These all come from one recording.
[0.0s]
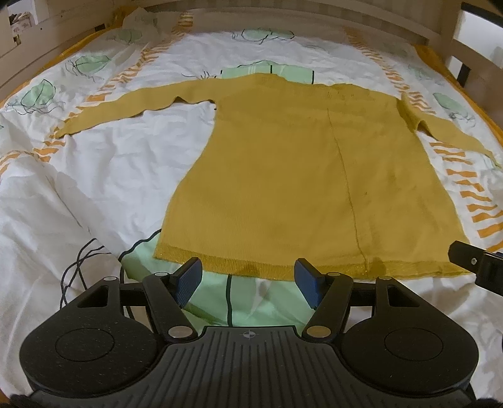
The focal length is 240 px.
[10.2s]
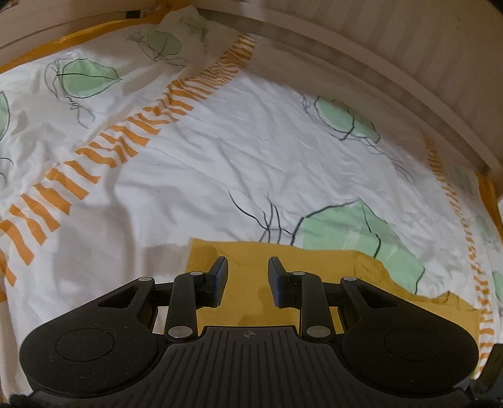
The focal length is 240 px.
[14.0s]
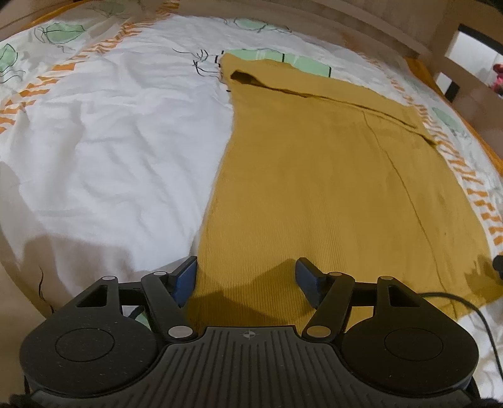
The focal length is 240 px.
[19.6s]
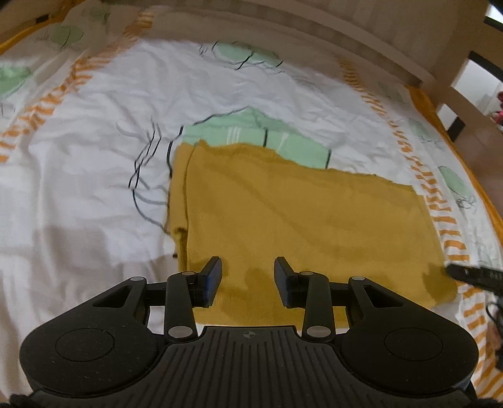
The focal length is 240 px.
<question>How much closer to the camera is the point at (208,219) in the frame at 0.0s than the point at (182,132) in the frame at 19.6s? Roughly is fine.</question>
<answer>7cm.</answer>
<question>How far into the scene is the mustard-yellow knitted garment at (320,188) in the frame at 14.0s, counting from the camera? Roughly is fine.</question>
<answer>Approximately 19cm.</answer>
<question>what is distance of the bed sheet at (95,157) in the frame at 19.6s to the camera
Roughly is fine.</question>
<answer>Approximately 24cm.</answer>
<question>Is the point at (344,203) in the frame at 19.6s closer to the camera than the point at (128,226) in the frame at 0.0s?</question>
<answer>No.</answer>
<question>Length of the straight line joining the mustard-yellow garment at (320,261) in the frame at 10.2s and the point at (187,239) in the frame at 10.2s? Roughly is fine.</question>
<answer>Approximately 16cm.</answer>
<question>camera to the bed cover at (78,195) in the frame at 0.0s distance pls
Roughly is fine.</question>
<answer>Approximately 26cm.</answer>
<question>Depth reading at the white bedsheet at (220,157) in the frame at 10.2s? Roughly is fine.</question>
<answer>Approximately 34cm.</answer>
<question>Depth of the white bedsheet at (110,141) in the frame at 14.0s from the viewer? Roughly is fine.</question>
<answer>Approximately 18cm.</answer>
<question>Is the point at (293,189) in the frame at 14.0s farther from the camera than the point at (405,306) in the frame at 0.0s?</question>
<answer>Yes.</answer>
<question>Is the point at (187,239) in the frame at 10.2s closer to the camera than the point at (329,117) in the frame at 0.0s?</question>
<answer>Yes.</answer>
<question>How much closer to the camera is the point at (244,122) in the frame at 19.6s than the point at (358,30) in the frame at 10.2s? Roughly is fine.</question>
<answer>28cm.</answer>
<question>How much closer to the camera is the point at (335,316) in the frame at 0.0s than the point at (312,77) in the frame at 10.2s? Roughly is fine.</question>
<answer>63cm.</answer>
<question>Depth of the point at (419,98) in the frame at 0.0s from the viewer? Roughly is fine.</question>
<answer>Approximately 46cm.</answer>
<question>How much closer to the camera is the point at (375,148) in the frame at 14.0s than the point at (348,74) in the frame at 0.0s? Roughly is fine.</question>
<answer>24cm.</answer>
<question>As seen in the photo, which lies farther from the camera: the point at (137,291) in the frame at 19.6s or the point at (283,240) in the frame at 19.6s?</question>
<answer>The point at (283,240) in the frame at 19.6s.</answer>
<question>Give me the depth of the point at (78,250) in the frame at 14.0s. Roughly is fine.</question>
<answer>Approximately 12cm.</answer>
